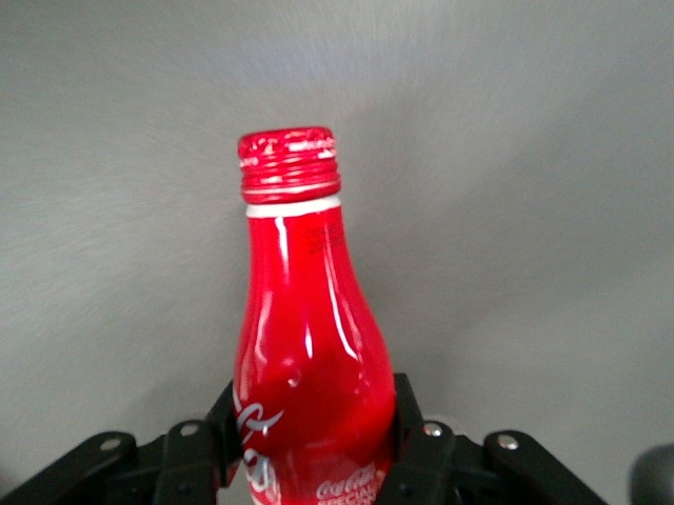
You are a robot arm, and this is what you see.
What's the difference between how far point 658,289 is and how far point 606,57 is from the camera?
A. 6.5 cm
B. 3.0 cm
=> B. 3.0 cm
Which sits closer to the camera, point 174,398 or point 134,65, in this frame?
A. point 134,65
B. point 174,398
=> A. point 134,65
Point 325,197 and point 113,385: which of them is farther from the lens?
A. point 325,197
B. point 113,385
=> B. point 113,385
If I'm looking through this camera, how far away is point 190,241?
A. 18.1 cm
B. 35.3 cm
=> A. 18.1 cm
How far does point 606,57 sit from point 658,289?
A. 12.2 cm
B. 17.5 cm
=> A. 12.2 cm
